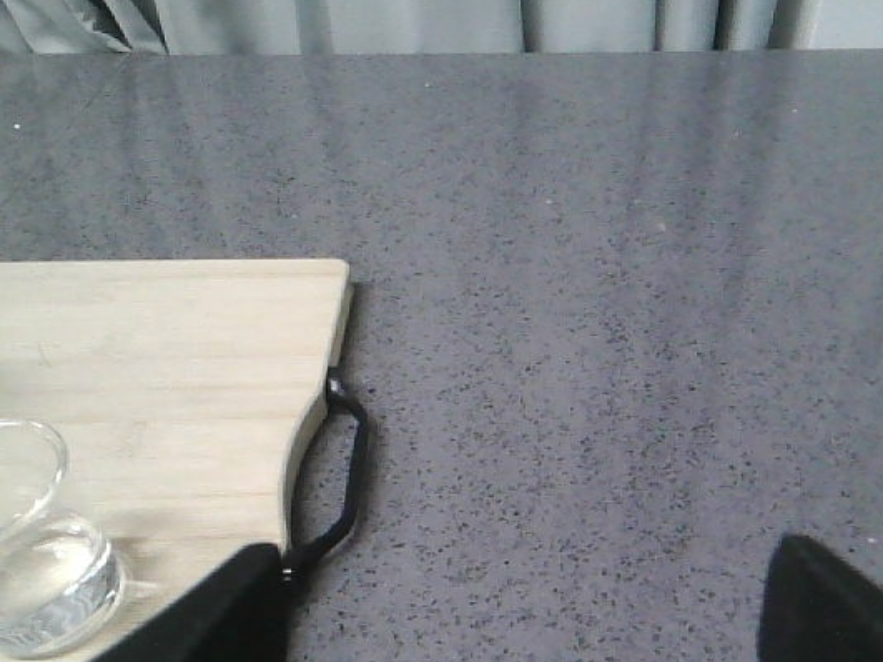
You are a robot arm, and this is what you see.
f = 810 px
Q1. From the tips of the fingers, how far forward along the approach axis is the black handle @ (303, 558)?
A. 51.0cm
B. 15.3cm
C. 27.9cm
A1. B.

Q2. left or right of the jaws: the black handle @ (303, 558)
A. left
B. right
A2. A.

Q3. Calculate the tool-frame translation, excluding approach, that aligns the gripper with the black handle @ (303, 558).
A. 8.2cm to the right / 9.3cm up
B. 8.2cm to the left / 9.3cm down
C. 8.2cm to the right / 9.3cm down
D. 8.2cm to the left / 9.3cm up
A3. B.

